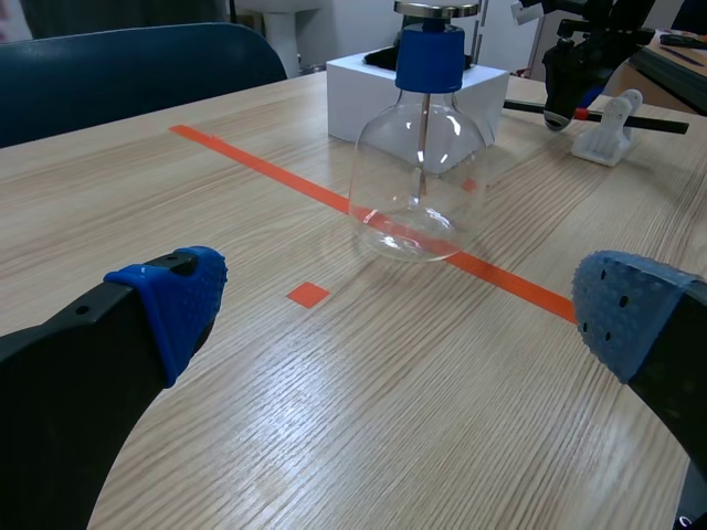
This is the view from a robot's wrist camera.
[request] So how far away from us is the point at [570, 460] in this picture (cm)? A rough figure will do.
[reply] 19 cm
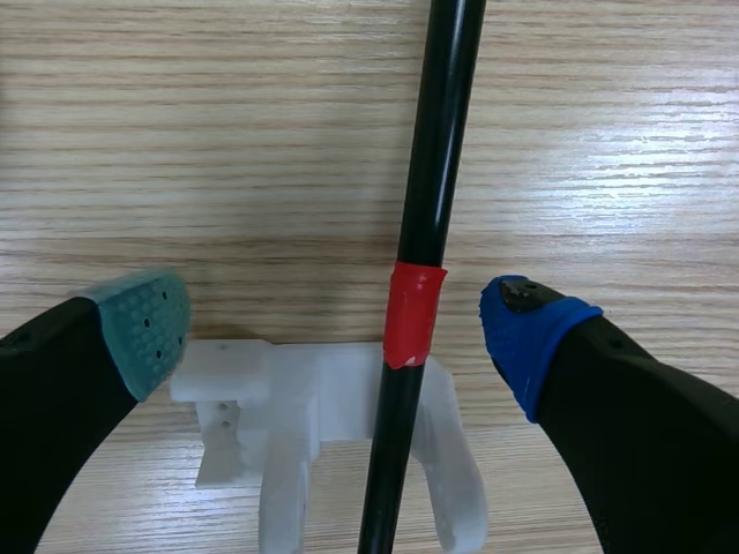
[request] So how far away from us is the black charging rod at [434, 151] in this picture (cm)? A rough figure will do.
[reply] 11 cm
